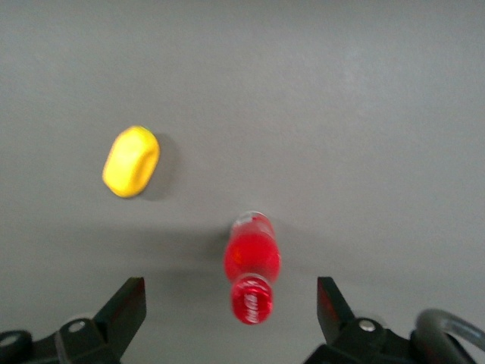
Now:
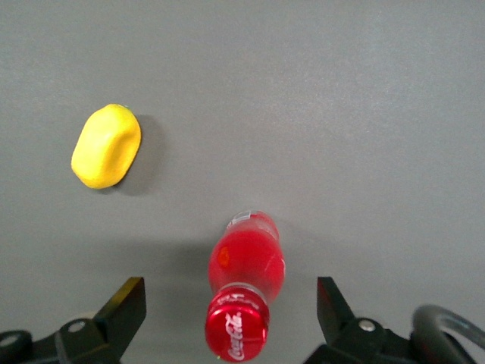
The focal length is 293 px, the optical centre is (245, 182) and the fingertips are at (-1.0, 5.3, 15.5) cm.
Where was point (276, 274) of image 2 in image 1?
[275, 266]
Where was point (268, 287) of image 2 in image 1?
[270, 275]
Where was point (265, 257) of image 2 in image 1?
[266, 254]
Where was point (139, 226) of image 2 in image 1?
[158, 225]
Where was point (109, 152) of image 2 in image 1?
[136, 168]
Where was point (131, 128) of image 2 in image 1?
[152, 146]
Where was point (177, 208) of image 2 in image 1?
[190, 210]
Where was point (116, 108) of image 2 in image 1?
[140, 131]
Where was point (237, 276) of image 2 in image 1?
[248, 269]
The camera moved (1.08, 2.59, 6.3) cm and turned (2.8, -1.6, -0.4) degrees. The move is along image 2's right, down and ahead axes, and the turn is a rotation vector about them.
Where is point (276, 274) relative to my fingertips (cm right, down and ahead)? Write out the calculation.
Match in image 1: (275, 266)
Lens distortion: small
With the camera's turn undone = (275, 266) rotated by (-2.8, 1.6, 0.4) degrees = (283, 282)
Shift in y = 282 - 274 = 8 px, too small to triangulate
Estimated depth ≈ 16.4 cm
Right of the camera = (x - centre x) · depth / focal length = (276 - 245) · 16.4 / 293 = 1.7 cm
Down from the camera = (y - centre y) · depth / focal length = (274 - 182) · 16.4 / 293 = 5.1 cm
Offset = (right, down, depth) - fingertips = (1.7, 5.1, 16.4) - (-1.0, 5.3, 15.5) = (2.7, -0.2, 0.9) cm
Would closing now pinch that exact spot? maybe
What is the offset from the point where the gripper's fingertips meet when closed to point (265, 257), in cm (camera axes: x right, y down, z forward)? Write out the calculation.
Match in image 1: (266, 254)
Lens distortion: small
With the camera's turn undone = (266, 254) rotated by (-2.8, 1.6, 0.4) degrees = (274, 270)
Shift in y = 270 - 257 = 13 px
Pixels from centre = 270 - 182 = 88 px
Depth = (focal length · move down - pixels from centre · move ahead) / shift = (293 · 2.59 - 88 · 6.3) / 13 = (758.87 - 554.4) / 13 = 204.47 / 13 = 15.7 cm
Right of the camera = (x - centre x) · depth / focal length = (265 - 245) · 15.7 / 293 = 1.1 cm
Down from the camera = (y - centre y) · depth / focal length = (257 - 182) · 15.7 / 293 = 4.0 cm
Offset = (right, down, depth) - fingertips = (1.1, 4.0, 15.7) - (-1.0, 5.3, 15.5) = (2.1, -1.3, 0.2) cm
Would closing now pinch that exact spot? maybe
